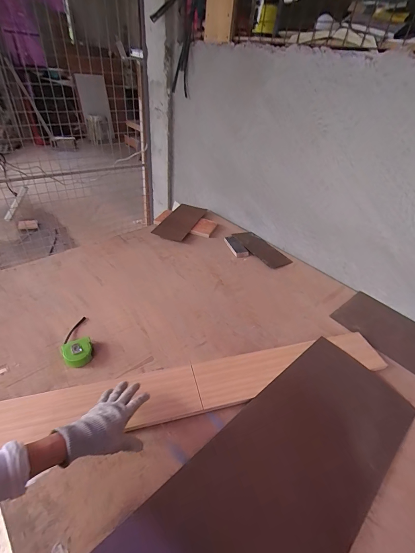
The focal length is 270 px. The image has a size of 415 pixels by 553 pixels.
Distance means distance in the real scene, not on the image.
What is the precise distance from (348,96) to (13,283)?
128.5 cm

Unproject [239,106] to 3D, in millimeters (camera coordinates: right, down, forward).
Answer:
(145, -765, 1235)

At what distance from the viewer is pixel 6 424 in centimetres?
60.7

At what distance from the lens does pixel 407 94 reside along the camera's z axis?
77.5 cm

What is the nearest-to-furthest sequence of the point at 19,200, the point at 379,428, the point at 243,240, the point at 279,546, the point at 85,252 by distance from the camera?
the point at 279,546 → the point at 379,428 → the point at 85,252 → the point at 243,240 → the point at 19,200

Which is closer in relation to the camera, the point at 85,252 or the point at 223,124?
the point at 85,252

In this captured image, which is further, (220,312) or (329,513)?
(220,312)

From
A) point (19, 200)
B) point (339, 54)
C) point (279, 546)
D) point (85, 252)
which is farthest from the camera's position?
point (19, 200)

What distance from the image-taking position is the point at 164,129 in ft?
5.323

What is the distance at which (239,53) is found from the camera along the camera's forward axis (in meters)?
1.097

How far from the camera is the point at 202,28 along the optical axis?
1.207 meters

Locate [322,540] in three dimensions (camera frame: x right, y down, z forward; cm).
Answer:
(22.2, 51.1, 53.1)

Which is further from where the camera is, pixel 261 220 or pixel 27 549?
pixel 261 220

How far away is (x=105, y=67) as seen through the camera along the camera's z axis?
172.8 centimetres

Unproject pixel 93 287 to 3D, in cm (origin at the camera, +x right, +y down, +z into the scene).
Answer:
(-42.0, 4.1, 101.7)

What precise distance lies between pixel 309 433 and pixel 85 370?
596 millimetres

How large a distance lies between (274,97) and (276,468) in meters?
1.194

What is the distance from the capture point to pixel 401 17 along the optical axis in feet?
2.529

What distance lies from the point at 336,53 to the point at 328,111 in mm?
155

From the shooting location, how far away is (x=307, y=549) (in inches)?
20.92

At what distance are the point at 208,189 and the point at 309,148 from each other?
689mm

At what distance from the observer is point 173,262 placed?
118.6 cm

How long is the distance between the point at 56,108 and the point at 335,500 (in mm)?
2028
